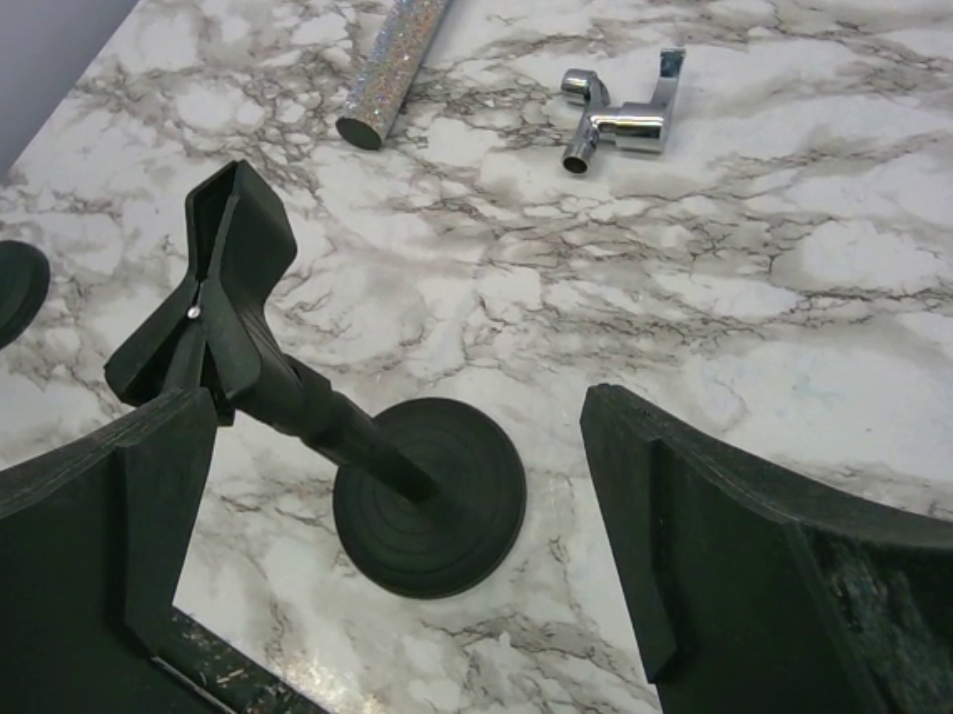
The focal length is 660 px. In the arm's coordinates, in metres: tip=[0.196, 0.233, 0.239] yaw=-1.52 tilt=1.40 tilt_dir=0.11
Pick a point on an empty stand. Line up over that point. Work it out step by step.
Empty stand: pixel (436, 506)
Spot straight below the gripper: (547, 564)
Gap right in the image: about -0.055 m
Gap up in the image: about 0.030 m
Image right, in the arm's axes = (cos(yaw), sin(yaw)) = (cos(-1.52), sin(-1.52)) = (0.051, -0.999)
Image up, in the arm's axes = (-sin(yaw), cos(yaw)) = (0.999, 0.051)
Move = gap right * image right + gap up * image up = -0.055 * (0.051, -0.999) + 0.030 * (0.999, 0.051) = (0.027, 0.056) m
Target = tip + move = (0.196, 0.233) + (0.027, 0.056) = (0.223, 0.289) m
Length of the move = sqrt(0.027^2 + 0.056^2) = 0.062 m
Already lined up (within 0.02 m)? 0.062 >= 0.02, so no
